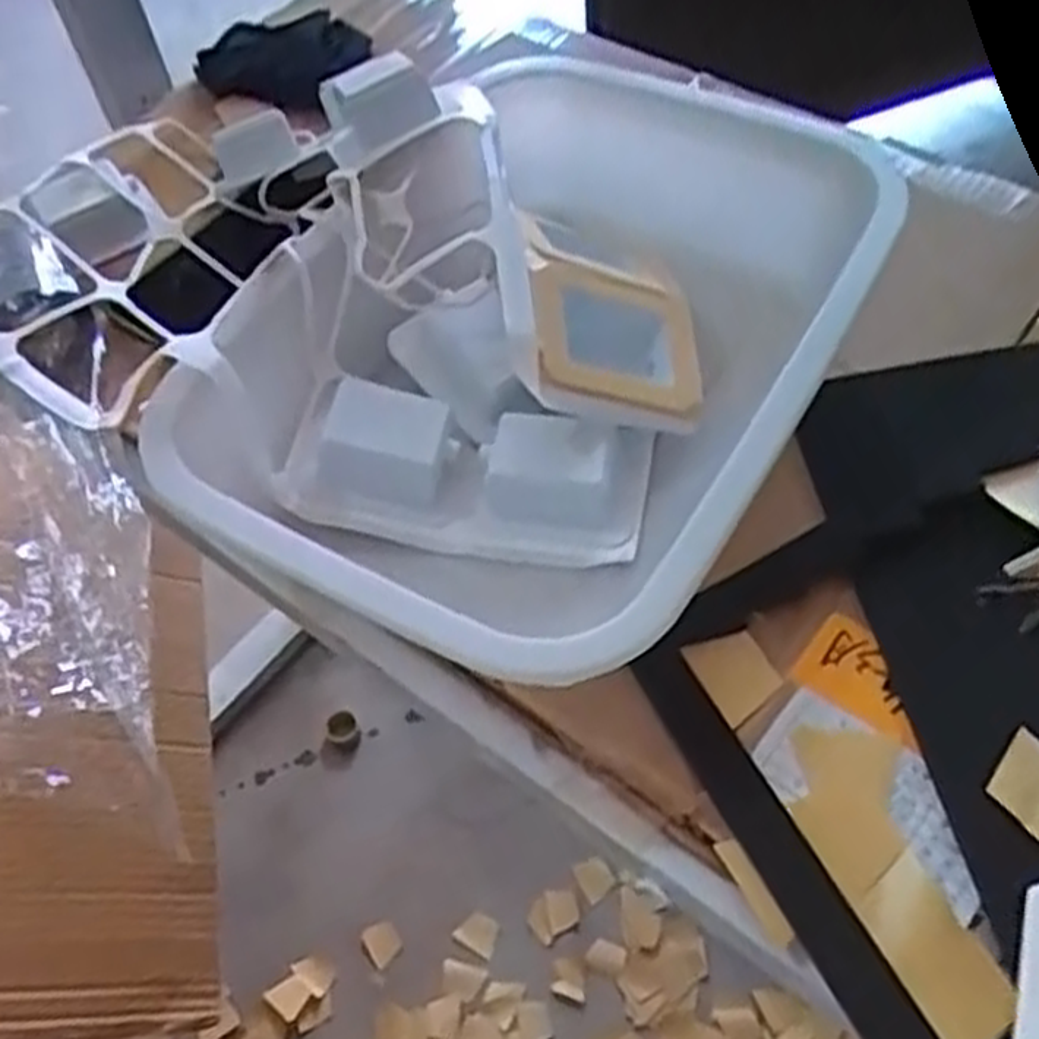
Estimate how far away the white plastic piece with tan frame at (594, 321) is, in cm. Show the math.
Opposite edges: (513, 210), (688, 431)
Actual span ≈ 13.2 cm
Span in the image = √((688 - 513)² + (431 - 210)²) = 282 px
Focal length ≈ 1100 px
Distance = focal length · actual span / span in the image = 1100 · 13.2 / 282 = 51.5 cm
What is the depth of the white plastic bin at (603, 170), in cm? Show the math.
Opposite edges: (739, 96), (420, 647)
Actual span ≈ 30.4 cm
Span in the image = √((739 - 420)² + (647 - 96)²) = 637 px
Distance = focal length · actual span / span in the image = 1100 · 30.4 / 637 = 52.5 cm
